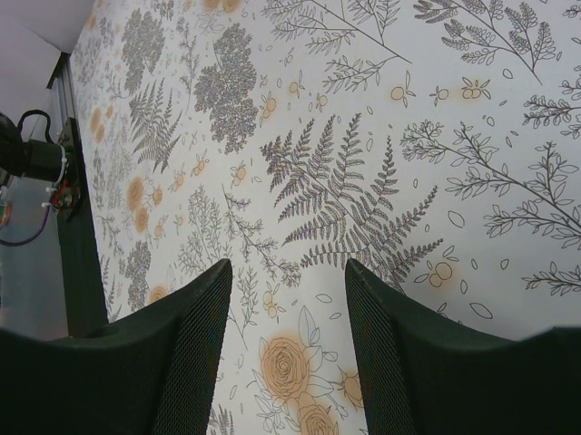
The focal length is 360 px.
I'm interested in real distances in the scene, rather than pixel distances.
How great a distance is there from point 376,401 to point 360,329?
0.081 ft

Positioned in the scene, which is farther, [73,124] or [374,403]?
[73,124]

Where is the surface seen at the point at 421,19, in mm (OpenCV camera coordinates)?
(76, -118, 206)

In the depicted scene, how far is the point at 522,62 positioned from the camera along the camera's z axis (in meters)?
0.168

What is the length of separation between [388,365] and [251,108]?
25.8 cm

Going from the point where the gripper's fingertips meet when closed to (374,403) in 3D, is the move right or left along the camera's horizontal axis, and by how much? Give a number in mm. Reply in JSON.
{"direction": "right", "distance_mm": 24}

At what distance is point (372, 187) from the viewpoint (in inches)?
8.37

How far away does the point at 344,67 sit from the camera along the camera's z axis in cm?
23.9

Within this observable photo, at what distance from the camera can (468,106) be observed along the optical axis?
181mm

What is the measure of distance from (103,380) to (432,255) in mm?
167

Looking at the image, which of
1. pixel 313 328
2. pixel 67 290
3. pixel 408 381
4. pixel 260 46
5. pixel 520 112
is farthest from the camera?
pixel 67 290

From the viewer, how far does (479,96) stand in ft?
0.587

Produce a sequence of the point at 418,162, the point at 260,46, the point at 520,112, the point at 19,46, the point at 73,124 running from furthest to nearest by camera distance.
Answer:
1. the point at 19,46
2. the point at 73,124
3. the point at 260,46
4. the point at 418,162
5. the point at 520,112

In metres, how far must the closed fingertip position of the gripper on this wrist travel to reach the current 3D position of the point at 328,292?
0.082

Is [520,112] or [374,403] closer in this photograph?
[374,403]

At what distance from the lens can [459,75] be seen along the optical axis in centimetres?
18.7

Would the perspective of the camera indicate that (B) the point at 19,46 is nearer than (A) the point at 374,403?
No

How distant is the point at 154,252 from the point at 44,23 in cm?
60.1

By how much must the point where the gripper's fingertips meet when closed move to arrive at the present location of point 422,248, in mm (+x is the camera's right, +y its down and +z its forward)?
(71, -5, 39)

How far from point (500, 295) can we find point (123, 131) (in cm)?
47.0

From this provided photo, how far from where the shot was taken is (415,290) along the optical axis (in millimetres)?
187

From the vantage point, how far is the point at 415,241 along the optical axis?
0.626 ft

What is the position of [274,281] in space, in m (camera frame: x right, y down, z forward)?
(-0.012, 0.043, 0.254)

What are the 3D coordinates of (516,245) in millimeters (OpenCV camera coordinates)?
(102, 11, 159)

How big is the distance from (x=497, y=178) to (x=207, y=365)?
152 mm

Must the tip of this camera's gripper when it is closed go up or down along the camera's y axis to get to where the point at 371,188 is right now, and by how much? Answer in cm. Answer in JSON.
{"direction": "up", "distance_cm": 3.9}

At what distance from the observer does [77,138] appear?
60.2 centimetres
